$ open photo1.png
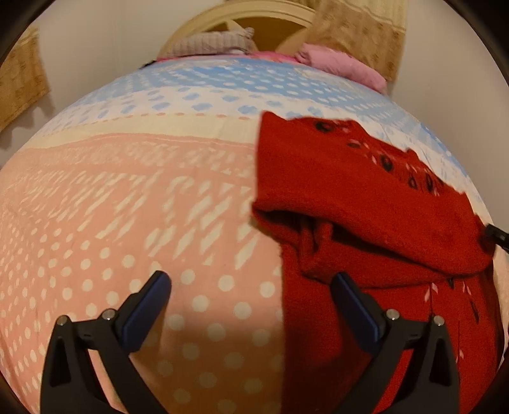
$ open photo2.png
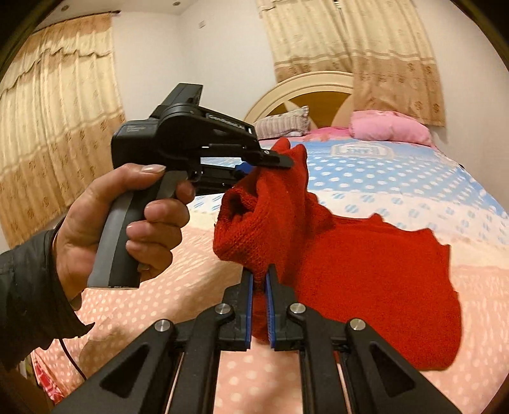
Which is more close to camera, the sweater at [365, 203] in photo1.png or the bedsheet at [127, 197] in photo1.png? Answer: the sweater
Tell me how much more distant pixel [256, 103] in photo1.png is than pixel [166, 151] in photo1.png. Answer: around 10.5 centimetres
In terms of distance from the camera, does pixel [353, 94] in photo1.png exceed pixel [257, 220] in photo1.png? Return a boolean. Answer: true
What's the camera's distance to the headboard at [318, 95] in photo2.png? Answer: around 133.4 centimetres
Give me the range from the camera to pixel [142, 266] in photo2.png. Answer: around 11.3 centimetres
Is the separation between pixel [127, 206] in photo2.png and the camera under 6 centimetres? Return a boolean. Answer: false
